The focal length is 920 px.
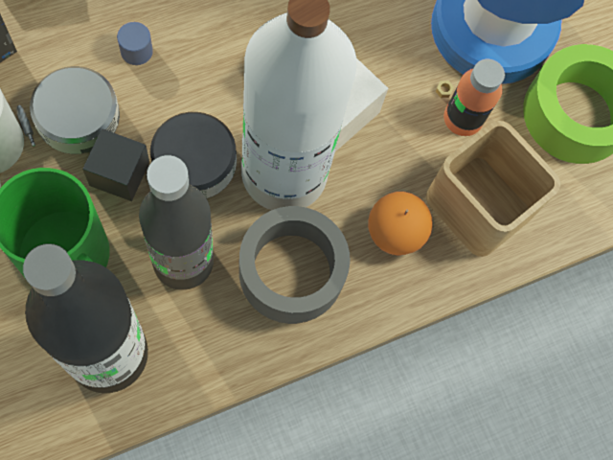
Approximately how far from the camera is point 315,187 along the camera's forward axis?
88.4 cm

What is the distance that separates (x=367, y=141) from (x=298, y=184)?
13.5 centimetres

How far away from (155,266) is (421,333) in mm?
764

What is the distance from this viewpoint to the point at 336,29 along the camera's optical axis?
695 millimetres

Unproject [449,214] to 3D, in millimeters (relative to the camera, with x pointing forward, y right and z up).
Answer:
(911, 142, 16)

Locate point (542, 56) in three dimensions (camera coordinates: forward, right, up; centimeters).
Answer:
(96.5, 24.8, 18.3)

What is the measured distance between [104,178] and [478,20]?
1.349 ft

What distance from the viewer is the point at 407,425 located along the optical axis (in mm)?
1474

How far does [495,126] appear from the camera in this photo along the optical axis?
881 millimetres

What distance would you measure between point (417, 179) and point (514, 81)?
15.8cm

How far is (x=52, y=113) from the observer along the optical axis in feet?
2.955

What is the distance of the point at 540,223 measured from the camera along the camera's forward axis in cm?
94.2

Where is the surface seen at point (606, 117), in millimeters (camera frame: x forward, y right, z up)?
(987, 323, 121)

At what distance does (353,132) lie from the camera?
947 millimetres

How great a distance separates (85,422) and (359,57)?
1.540ft

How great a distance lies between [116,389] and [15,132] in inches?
10.61

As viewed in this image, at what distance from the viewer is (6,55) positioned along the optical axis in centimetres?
94.6

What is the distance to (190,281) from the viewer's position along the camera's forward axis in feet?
2.840
